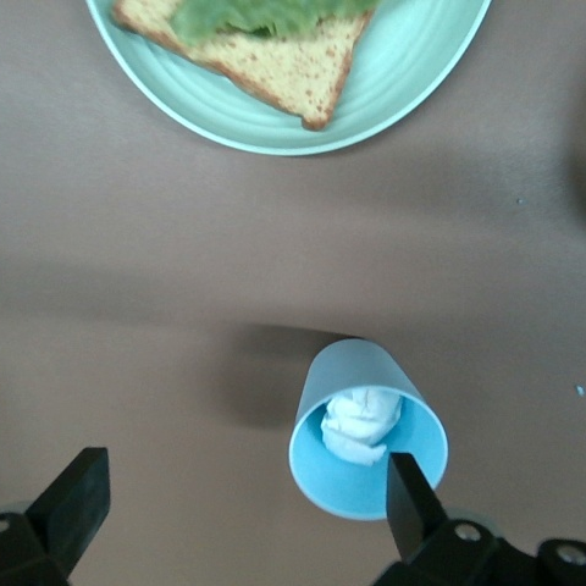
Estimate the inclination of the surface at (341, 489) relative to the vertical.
12 degrees.

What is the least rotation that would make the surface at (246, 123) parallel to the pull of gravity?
63 degrees.

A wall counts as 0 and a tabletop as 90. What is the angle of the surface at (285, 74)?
89 degrees.

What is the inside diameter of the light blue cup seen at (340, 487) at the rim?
7.4 centimeters.

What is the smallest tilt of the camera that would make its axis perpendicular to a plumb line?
73 degrees.

